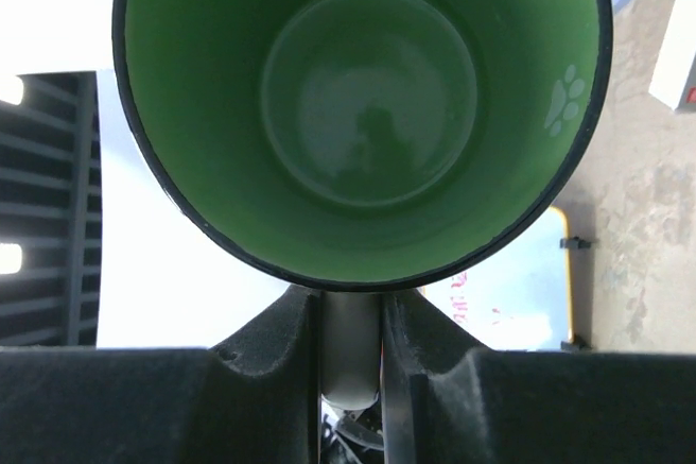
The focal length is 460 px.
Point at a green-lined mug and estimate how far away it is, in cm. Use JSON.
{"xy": [363, 91], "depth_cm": 15.3}
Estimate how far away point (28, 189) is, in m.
2.328
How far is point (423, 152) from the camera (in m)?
0.153
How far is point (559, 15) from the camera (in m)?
0.106
